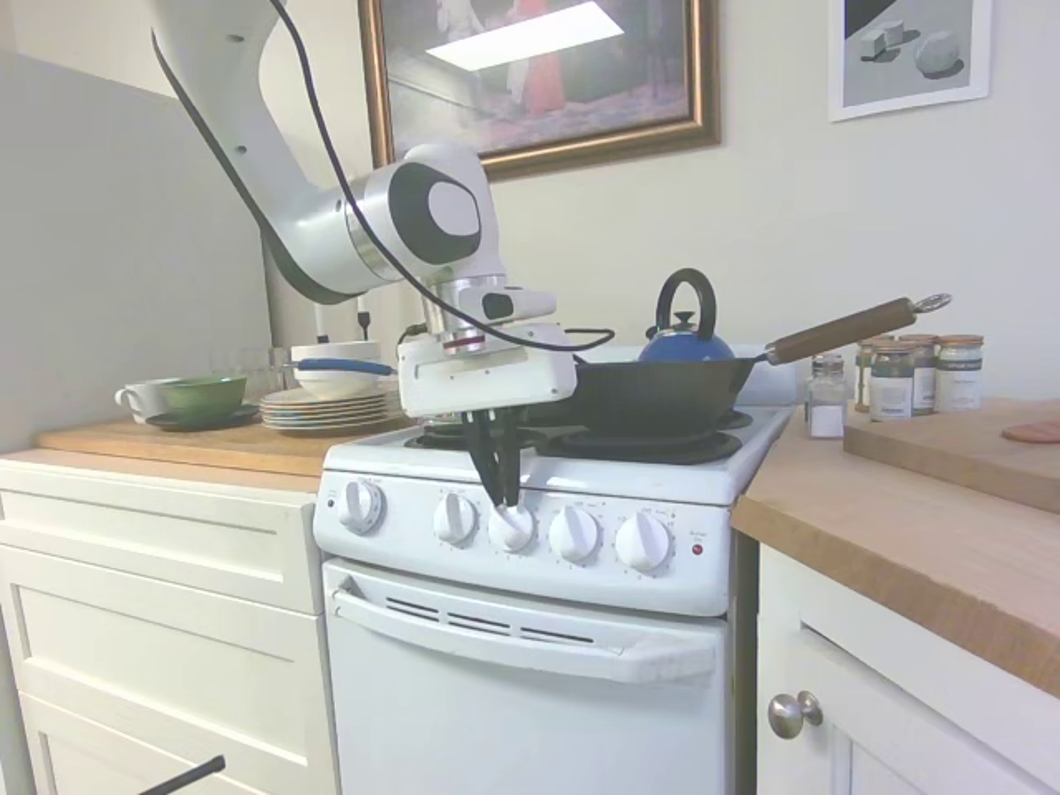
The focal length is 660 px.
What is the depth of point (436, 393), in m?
0.669
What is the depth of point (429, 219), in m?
0.526
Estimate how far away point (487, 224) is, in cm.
62.1
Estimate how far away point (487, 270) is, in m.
0.618
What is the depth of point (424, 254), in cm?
53.5
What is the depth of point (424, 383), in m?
0.676
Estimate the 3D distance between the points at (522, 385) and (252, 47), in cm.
33.6
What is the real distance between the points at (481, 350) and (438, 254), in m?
0.120
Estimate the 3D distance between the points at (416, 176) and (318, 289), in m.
0.140
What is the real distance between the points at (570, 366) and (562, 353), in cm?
1.6
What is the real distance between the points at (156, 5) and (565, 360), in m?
0.396
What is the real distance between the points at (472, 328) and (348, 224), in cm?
14.8
